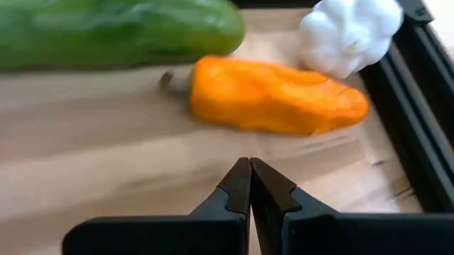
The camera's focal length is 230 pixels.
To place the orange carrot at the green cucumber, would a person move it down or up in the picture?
up
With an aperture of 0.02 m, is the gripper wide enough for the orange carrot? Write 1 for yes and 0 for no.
0
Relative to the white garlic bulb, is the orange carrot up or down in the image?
down
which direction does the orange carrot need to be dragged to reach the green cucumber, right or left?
left
